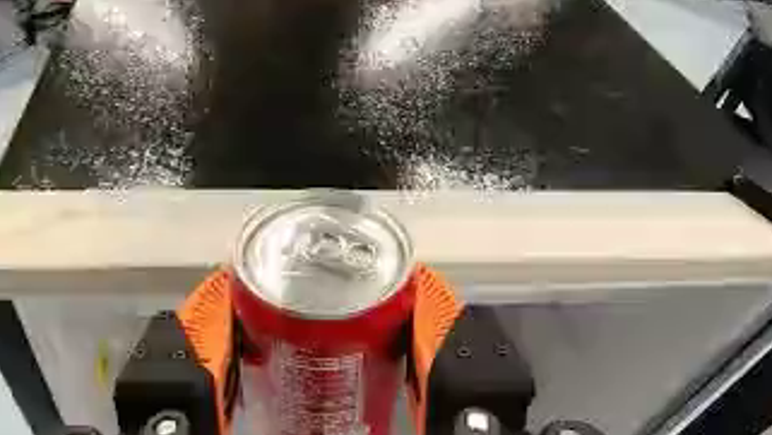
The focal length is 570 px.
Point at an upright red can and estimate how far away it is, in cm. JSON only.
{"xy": [316, 397], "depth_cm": 17.0}
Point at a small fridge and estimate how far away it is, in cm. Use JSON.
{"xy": [361, 85], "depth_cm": 38.4}
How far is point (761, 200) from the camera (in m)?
0.325
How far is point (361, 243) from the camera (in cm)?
17.0
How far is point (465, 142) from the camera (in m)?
0.346
